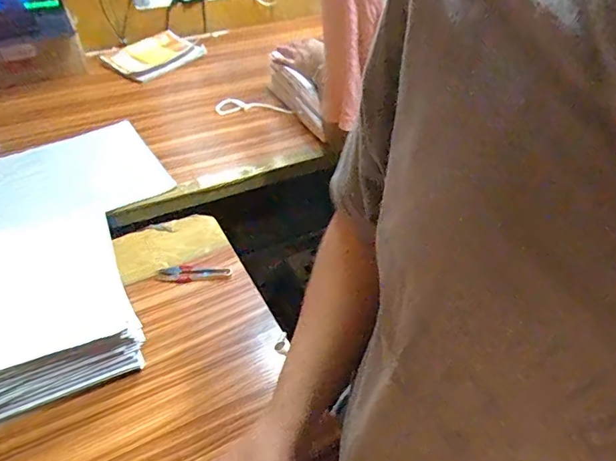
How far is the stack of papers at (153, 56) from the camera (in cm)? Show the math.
Edge pixels: (99, 59), (206, 50)
Actual size ≈ 25.8 cm
Size in the image = √((206 - 99)² + (59 - 50)²) = 107 px
Focal length ≈ 470 px
Distance = focal length · actual size / size in the image = 470 · 25.8 / 107 = 113.3 cm
